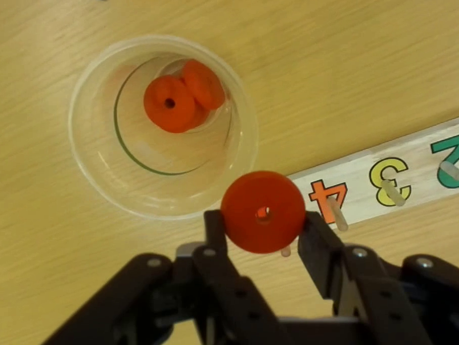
<question>If a gripper meant to grasp the leftmost of the orange circle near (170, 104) or the separate orange disc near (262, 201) in the image slipped onto the other one, which did it end up grasping?</question>
<answer>The separate orange disc</answer>
<question>Spin the picture half a turn in its own plane. Which side of the separate orange disc is the orange circle on then, left or right?</question>
<answer>Right</answer>
<question>For a loop over y counting up from 0 in top-left-origin pixel coordinates, which is reached first, the orange circle or the separate orange disc?</question>
<answer>The orange circle</answer>
<question>Would the separate orange disc need a longer hook than the orange circle to pull it in to the camera?</question>
<answer>No</answer>
<question>Suppose a person claims the orange circle is farther from the lens than the separate orange disc. Is that person right or wrong?</question>
<answer>Right</answer>
